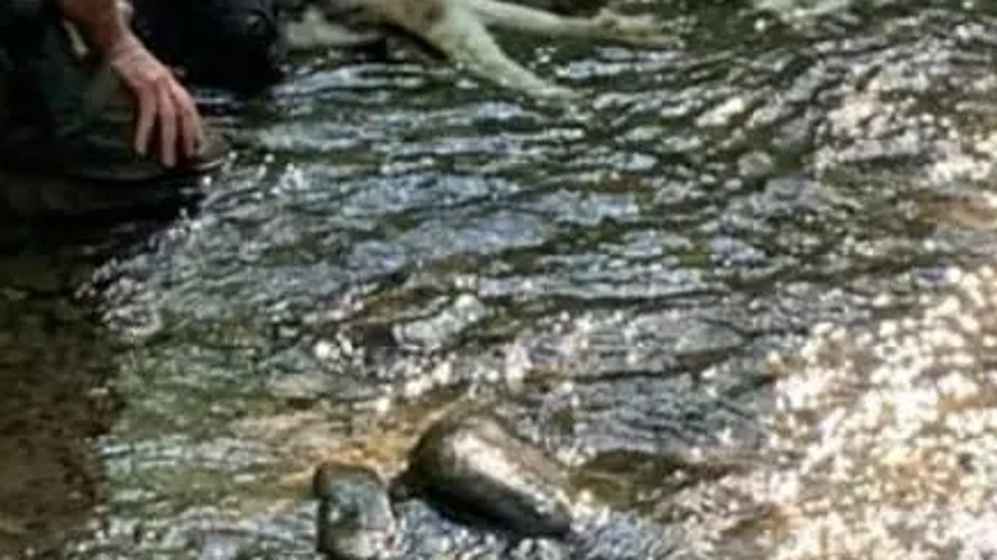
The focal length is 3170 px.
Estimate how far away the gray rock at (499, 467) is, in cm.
501.2
